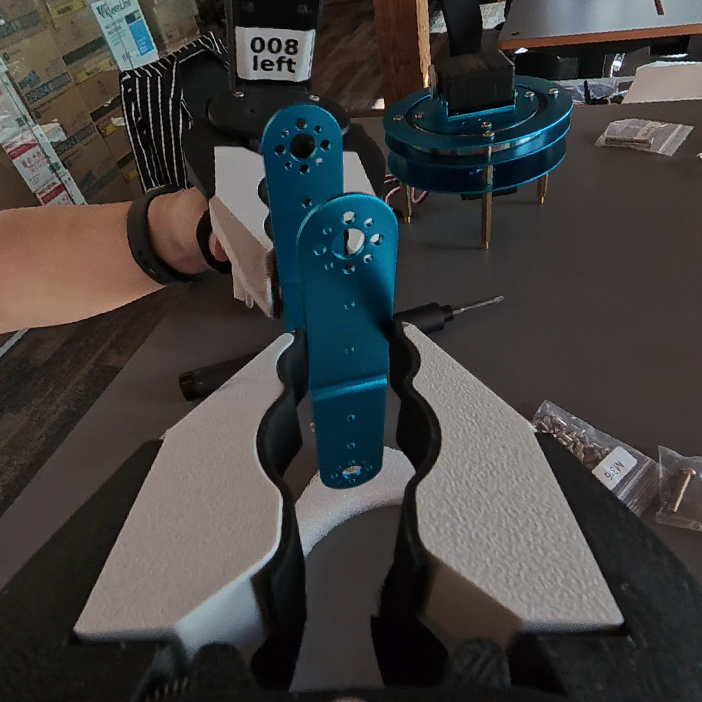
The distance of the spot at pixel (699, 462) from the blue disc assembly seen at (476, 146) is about 8.0in.
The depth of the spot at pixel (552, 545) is 2.8in.
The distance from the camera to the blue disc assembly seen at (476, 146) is 11.9in.
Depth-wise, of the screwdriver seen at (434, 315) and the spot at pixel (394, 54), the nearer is the screwdriver seen at (434, 315).
